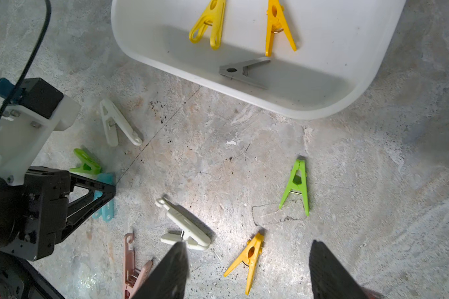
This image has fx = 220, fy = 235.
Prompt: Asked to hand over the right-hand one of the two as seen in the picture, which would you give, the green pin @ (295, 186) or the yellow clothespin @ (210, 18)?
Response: the green pin

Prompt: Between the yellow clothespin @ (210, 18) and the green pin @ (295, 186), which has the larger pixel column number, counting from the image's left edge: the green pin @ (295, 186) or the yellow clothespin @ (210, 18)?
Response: the green pin

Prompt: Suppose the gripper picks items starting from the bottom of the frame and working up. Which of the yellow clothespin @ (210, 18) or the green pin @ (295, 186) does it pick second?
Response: the yellow clothespin

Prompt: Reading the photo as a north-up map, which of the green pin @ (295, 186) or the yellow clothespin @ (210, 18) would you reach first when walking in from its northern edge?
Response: the yellow clothespin

